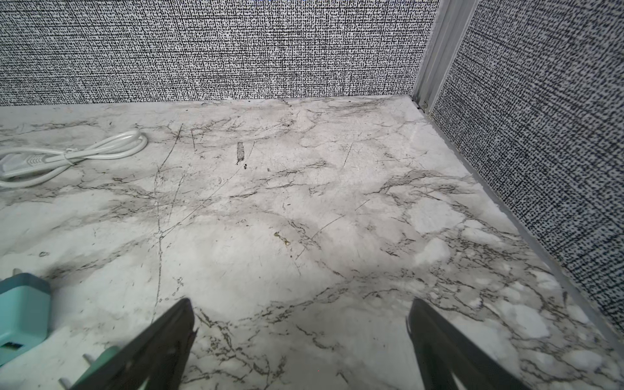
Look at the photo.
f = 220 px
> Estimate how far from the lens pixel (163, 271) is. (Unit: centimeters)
Roughly 18.7 cm.
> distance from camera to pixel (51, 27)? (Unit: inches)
Roughly 13.8 in.
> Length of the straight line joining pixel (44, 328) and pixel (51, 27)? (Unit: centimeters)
Roughly 44.9 cm.
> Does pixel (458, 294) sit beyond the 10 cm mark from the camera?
Yes.
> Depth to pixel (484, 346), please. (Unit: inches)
Roughly 6.0 in.
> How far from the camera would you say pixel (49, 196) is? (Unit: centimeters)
Roughly 24.3 cm.
